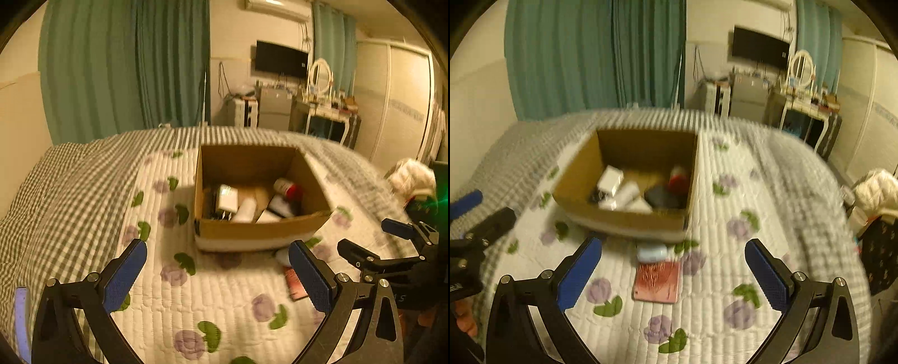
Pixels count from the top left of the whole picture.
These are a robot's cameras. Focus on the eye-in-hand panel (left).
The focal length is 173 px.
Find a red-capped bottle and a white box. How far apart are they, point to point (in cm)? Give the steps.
Red-capped bottle: pixel (288, 189), depth: about 33.1 cm
White box: pixel (228, 197), depth: about 33.4 cm
Offset across the image: about 12.4 cm
Depth offset = 33.4 - 33.1 = 0.3 cm
Total distance = sqrt(offset across the image^2 + depth offset^2) = sqrt(12.4^2 + 0.3^2) = 12.4 cm
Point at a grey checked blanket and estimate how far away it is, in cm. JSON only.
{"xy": [69, 190], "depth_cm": 29.0}
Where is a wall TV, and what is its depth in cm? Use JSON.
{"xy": [281, 58], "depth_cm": 158.2}
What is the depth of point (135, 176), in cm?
40.5
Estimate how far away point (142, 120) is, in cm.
203.0
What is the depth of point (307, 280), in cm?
7.7
